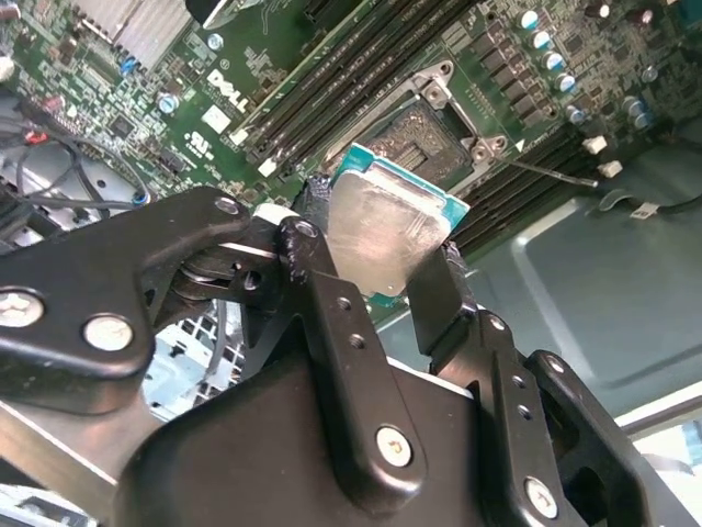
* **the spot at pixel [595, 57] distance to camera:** 23 cm.
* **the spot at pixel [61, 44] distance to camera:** 23 cm.
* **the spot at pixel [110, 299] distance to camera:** 7 cm.
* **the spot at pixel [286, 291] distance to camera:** 10 cm.
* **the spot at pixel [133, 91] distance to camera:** 25 cm.
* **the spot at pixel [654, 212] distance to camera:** 23 cm.
